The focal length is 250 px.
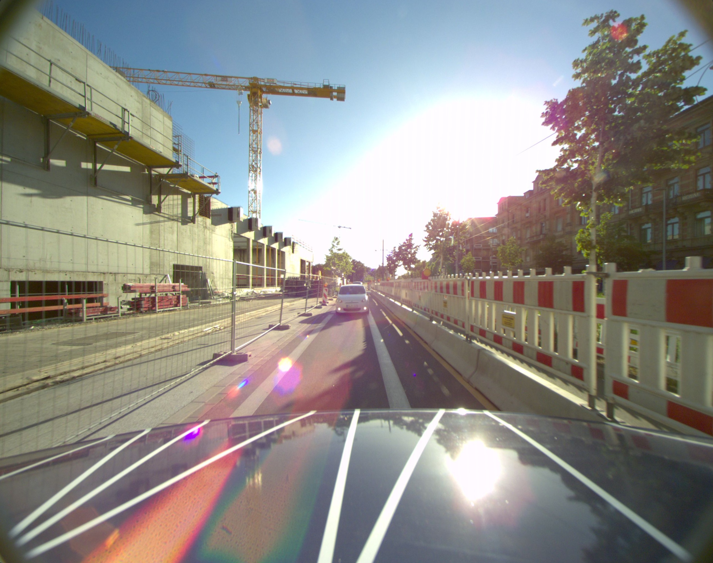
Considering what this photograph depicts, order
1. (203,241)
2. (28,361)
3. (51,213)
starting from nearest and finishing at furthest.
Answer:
1. (28,361)
2. (51,213)
3. (203,241)

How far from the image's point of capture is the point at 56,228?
9.69 metres

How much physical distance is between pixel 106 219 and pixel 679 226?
43119 millimetres

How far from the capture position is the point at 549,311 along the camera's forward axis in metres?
2.29

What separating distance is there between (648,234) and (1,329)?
45.6 m

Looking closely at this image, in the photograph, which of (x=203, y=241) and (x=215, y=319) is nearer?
(x=215, y=319)

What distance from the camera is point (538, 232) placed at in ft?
138

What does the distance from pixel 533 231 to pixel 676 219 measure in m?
19.3

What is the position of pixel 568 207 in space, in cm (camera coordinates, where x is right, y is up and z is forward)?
(473, 172, 563)

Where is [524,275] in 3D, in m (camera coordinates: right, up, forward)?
(30.71, 1.71, 46.12)

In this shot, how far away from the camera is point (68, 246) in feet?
33.1

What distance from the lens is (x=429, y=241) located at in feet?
51.3

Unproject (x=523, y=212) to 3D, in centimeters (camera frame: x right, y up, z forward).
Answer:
(3046, 1320, 4594)

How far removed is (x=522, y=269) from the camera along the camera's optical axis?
46316 millimetres

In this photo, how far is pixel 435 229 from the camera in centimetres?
1451

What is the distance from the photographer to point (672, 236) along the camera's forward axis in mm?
24225

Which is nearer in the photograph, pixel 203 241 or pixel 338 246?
pixel 203 241

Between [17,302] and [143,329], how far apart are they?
5183mm

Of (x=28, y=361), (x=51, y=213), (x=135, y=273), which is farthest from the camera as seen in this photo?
(x=135, y=273)

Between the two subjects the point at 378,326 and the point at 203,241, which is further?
the point at 203,241

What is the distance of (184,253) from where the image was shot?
15.8m

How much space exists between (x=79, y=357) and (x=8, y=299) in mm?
7198

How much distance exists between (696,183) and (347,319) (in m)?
34.5
